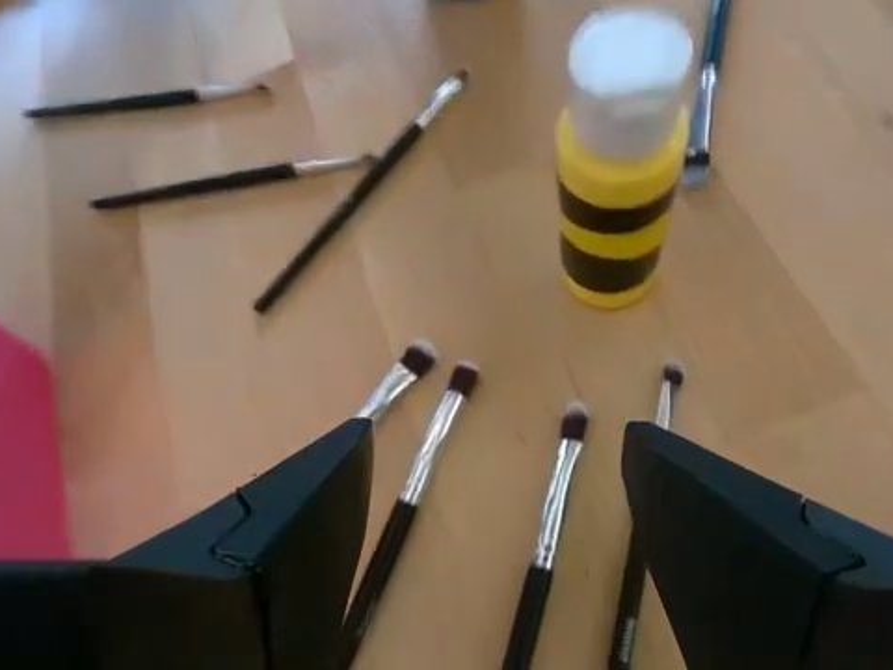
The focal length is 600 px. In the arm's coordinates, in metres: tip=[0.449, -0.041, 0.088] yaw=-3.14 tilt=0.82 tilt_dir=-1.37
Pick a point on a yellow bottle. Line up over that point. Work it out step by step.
Yellow bottle: at (622, 159)
Going straight down, the gripper lands at: (535, 525)
Offset right in the image ≈ 0.032 m
Offset up in the image ≈ 0.073 m
Image right, in the arm's axes = (cos(yaw), sin(yaw)) = (cos(-3.14), sin(-3.14)) = (-1.000, -0.002)
Image up, in the arm's axes = (-sin(yaw), cos(yaw)) = (0.002, -1.000)
Move = offset right * image right + offset up * image up = 0.032 * (-1.000, -0.002) + 0.073 * (0.002, -1.000) = (-0.032, -0.073) m
New position = tip + move = (0.449, -0.041) + (-0.032, -0.073) = (0.417, -0.114) m
Length of the move = sqrt((-0.032)^2 + (-0.073)^2) = 0.080 m
Already lined up (within 0.02 m)? 0.080 >= 0.02, so no
